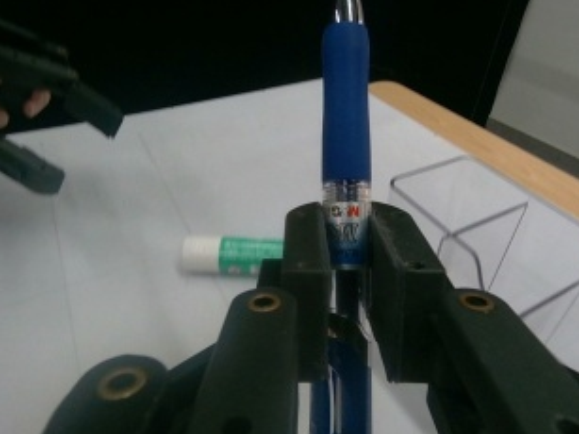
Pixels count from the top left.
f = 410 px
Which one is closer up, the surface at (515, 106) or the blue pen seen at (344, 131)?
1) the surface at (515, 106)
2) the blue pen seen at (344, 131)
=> 2
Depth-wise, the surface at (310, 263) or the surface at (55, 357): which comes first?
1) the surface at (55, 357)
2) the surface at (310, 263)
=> 2
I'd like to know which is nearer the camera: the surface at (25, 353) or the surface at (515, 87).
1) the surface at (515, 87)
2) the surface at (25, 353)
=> 2
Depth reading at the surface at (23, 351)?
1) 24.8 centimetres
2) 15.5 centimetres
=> 1
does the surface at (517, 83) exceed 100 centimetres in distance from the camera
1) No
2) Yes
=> 2
